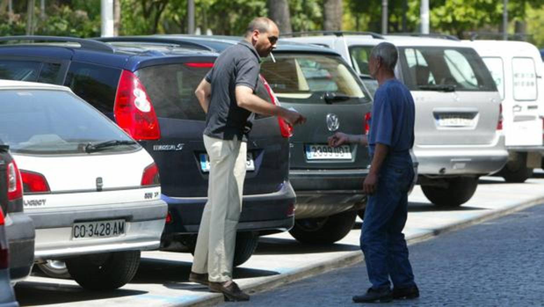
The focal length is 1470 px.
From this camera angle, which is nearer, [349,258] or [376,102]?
[376,102]

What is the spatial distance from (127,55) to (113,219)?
5.19 ft

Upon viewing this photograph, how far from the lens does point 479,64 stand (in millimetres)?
17141

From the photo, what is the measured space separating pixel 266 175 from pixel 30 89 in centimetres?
201

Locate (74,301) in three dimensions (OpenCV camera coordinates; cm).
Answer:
(-126, 94, 934)

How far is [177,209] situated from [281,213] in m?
0.95

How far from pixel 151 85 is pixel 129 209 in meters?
1.26

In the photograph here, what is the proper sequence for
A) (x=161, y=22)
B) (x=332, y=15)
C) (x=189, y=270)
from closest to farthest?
(x=189, y=270)
(x=332, y=15)
(x=161, y=22)

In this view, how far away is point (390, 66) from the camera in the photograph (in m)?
9.60

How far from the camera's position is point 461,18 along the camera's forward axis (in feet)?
187

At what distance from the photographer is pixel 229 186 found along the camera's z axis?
975 centimetres

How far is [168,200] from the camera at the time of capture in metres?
9.97

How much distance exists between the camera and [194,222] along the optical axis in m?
10.1

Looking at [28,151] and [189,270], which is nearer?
[28,151]

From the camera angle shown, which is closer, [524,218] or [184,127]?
[184,127]

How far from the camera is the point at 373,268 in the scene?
31.3ft

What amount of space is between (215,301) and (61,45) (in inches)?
97.9

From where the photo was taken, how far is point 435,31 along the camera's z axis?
6059 cm

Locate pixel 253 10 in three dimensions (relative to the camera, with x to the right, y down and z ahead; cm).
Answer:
(-73, -571, 5850)

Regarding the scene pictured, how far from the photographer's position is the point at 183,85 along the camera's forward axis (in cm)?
1035

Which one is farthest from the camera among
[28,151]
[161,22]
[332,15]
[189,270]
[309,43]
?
[161,22]

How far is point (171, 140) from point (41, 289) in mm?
1343

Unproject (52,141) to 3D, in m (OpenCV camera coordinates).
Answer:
(-1.36, -0.07, 9.06)
